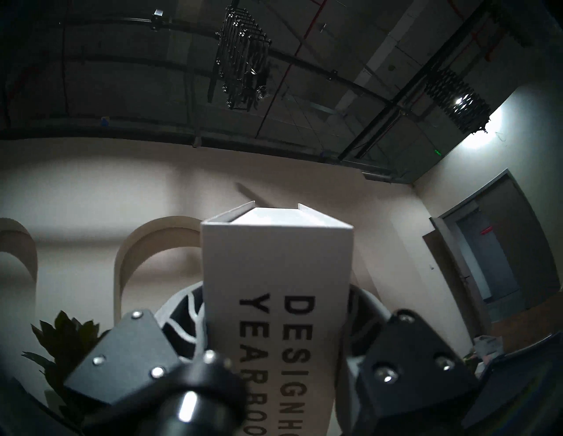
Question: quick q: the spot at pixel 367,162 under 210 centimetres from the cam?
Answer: No

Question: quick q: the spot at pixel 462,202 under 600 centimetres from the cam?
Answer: Yes

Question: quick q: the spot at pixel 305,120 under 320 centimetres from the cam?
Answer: Yes

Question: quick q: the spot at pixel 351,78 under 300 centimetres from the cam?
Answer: Yes

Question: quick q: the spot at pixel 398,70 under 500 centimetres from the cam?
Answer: Yes

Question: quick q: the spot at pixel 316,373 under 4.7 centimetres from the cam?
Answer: No

